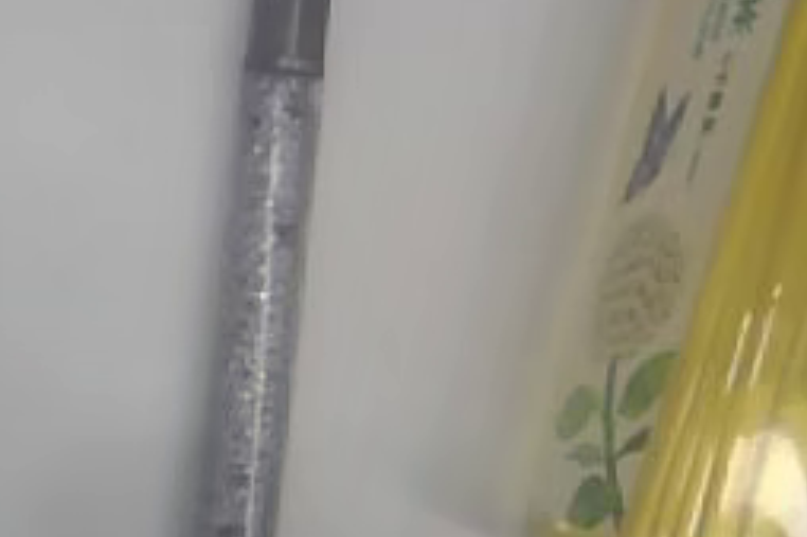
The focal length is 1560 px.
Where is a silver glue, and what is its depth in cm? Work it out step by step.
Position in the image: (255, 300)
Endpoints: (221, 253), (303, 262)
Span in pixels = sqrt((303 - 221)**2 + (262 - 253)**2) = 82 px
Real span ~ 1.4 cm
Distance = focal length * real span / span in pixels = 1560 * 1.4 / 82 = 26.6 cm
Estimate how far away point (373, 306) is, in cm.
27.3
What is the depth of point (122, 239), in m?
0.261
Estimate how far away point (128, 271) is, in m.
0.262
